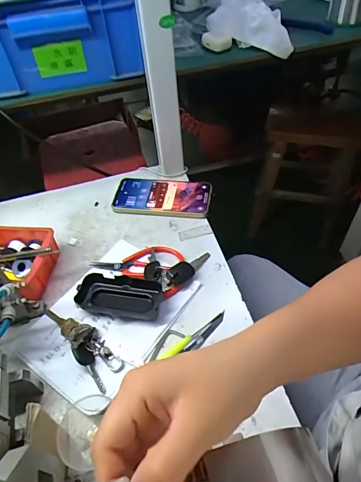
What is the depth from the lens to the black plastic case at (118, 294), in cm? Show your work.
Opposite edges: (76, 288), (161, 303)
Physical size across the view ≈ 11.3 cm
Apparent size = √((161 - 76)² + (303 - 288)²) = 86 px
Focal length ≈ 360 px
Depth = focal length · physical size / apparent size = 360 · 11.3 / 86 = 47.3 cm
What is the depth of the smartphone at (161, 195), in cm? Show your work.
Opposite edges: (114, 194), (210, 200)
Physical size across the view ≈ 16.1 cm
Apparent size = √((210 - 114)² + (200 - 194)²) = 96 px
Depth = focal length · physical size / apparent size = 360 · 16.1 / 96 = 60.4 cm
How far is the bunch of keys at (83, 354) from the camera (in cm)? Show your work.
Opposite edges: (45, 309), (106, 389)
Physical size across the view ≈ 12.3 cm
Apparent size = √((106 - 45)² + (389 - 309)²) = 101 px
Depth = focal length · physical size / apparent size = 360 · 12.3 / 101 = 43.8 cm
